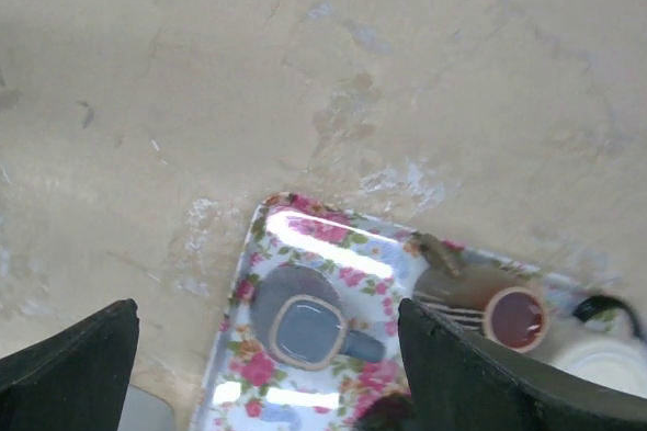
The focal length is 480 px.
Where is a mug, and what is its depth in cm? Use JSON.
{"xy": [302, 331], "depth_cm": 27.7}
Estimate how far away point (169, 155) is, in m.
0.357
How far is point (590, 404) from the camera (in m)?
0.067
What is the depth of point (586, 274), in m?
0.382
